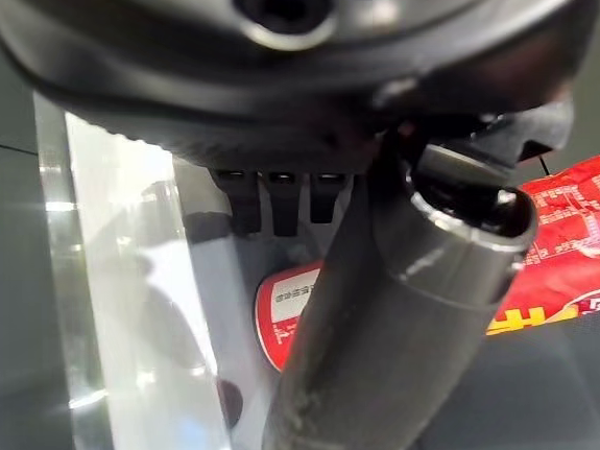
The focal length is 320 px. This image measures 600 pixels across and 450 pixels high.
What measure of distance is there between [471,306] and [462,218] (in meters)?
0.019

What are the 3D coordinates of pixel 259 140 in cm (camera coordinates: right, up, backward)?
(-0.8, 1.7, -6.5)

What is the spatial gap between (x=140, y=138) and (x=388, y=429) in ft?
0.298

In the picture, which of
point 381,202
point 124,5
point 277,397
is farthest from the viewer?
point 277,397

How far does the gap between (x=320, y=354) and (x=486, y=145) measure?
6.1cm

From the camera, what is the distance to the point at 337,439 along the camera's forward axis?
0.085 m

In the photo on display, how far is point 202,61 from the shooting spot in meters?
0.049

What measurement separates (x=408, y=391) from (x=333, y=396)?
19 mm

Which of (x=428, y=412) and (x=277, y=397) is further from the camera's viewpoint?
(x=277, y=397)

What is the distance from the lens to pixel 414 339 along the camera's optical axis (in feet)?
0.213

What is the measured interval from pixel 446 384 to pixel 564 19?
0.236 ft

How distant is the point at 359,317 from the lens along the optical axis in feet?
0.229

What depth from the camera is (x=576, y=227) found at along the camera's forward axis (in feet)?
0.391

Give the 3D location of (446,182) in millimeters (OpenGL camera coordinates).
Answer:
(30, 9, -64)

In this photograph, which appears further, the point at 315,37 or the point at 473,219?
the point at 473,219

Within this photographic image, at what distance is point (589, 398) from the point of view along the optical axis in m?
0.260

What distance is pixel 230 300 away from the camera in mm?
179

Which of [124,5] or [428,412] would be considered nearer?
[124,5]

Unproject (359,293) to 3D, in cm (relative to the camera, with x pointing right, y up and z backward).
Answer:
(1.3, -1.5, -6.9)

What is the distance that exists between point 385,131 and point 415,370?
0.170ft

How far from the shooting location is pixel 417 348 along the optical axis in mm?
66

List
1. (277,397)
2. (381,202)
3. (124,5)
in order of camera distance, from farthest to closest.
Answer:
(277,397), (381,202), (124,5)

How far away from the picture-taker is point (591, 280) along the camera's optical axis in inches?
4.49
